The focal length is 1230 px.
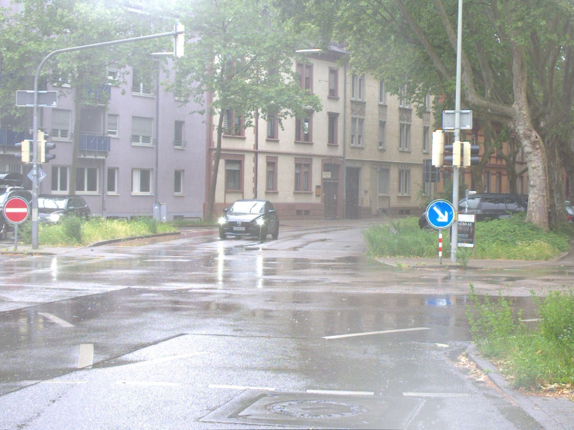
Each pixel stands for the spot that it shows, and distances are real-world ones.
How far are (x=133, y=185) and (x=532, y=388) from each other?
2293 inches

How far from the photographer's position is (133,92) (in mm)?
58929

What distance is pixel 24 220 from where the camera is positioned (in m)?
30.0

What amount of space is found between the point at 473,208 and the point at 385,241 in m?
5.42

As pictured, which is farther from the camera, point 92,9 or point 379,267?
point 92,9

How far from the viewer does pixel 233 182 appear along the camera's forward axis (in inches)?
2920

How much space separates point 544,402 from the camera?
8.95m

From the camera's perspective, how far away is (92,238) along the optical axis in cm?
3540

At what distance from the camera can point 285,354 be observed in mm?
11156

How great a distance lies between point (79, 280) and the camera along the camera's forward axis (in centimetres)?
3023

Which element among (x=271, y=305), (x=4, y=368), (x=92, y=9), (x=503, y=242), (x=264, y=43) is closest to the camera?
(x=271, y=305)

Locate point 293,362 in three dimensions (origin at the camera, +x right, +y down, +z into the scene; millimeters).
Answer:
(61, 1283, 10736)

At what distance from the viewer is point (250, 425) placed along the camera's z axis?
798cm

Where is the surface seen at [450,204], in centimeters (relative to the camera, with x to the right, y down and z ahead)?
(367, -23, 2756)

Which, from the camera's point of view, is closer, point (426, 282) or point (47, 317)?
point (426, 282)

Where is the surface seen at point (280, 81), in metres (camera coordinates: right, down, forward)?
(-0.36, -6.92, 64.30)

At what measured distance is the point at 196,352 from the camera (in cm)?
1124

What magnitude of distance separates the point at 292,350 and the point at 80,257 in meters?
19.4

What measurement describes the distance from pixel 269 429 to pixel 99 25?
44.7 m

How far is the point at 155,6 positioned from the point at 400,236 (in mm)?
25585

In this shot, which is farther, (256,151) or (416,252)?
(256,151)

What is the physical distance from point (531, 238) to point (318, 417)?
2727cm

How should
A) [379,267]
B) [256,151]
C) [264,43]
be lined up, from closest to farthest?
1. [379,267]
2. [264,43]
3. [256,151]
